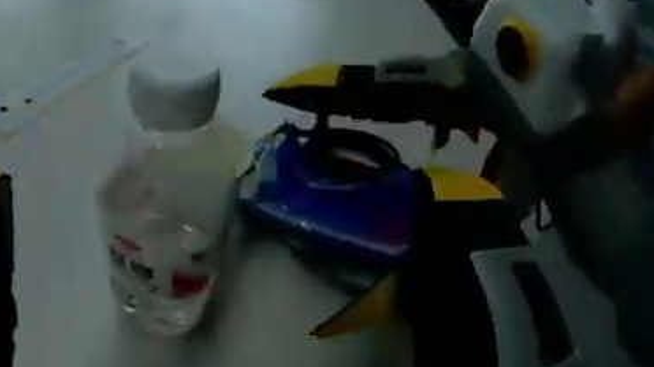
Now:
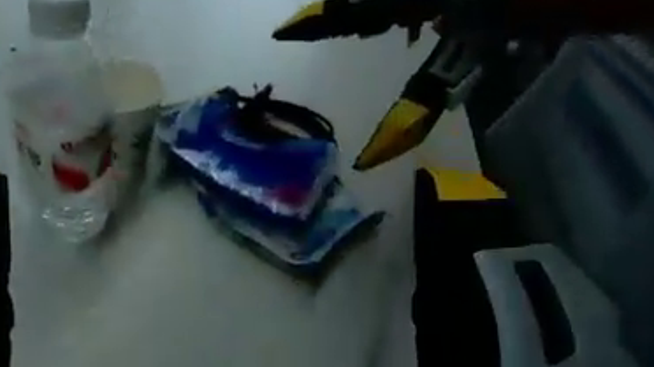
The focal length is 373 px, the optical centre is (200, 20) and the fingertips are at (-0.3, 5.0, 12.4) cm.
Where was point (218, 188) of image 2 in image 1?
[316, 240]
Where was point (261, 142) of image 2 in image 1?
[348, 183]
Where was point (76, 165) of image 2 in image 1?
[199, 272]
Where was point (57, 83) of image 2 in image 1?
[178, 183]
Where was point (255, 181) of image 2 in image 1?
[355, 227]
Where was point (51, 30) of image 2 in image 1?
[174, 121]
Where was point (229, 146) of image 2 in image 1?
[315, 192]
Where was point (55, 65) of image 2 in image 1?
[177, 162]
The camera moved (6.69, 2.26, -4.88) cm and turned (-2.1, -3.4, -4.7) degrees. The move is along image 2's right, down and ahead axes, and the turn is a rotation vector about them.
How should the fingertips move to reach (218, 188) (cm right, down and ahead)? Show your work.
Same point in image 1: (316, 240)
Lens distortion: too large to triangulate
Estimated depth ≈ 26.4 cm
Right of the camera ≈ 1.4 cm
Down from the camera ≈ 12.8 cm
From the fingertips = (right, down, depth) - fingertips = (1.4, 12.8, 26.4) - (-0.3, 5.0, 12.4) = (1.7, 7.8, 14.0) cm
If I closed now, would that point be between the fingertips? no
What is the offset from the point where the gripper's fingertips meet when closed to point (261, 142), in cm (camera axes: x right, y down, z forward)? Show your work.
Same point in image 1: (348, 183)
Lens distortion: too large to triangulate
Estimated depth ≈ 30.6 cm
Right of the camera ≈ 5.2 cm
Down from the camera ≈ 10.5 cm
From the fingertips = (right, down, depth) - fingertips = (5.2, 10.5, 30.6) - (-0.3, 5.0, 12.4) = (5.5, 5.5, 18.2) cm
If I closed now, would that point be between the fingertips? no
